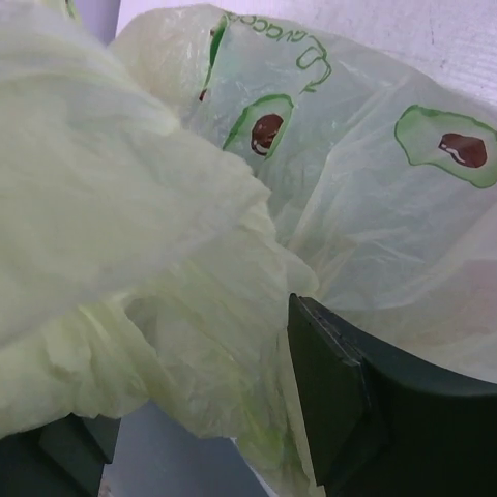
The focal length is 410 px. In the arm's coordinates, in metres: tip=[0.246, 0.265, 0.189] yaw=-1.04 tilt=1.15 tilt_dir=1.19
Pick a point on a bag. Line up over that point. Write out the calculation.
Bag: pixel (408, 191)
Where the gripper would land: (442, 266)
Offset right in the picture ≈ 0.027 m (measured in the arm's xy plane; from this camera angle, the point appears left of the landing spot)
Offset up in the picture ≈ 0.042 m
Picture right, in the arm's axes = (cos(yaw), sin(yaw)) = (cos(-1.04), sin(-1.04)) = (0.506, -0.862)
Picture up, in the arm's axes = (-sin(yaw), cos(yaw)) = (0.862, 0.506)
Move = offset right * picture right + offset up * picture up = 0.027 * (0.506, -0.862) + 0.042 * (0.862, 0.506) = (0.050, -0.002) m
Goal = tip + move = (0.246, 0.265) + (0.050, -0.002) = (0.296, 0.263) m
Distance to move = sqrt(0.050^2 + (-0.002)^2) = 0.050 m
Lined up already (within 0.02 m)? 0.050 >= 0.02, so no
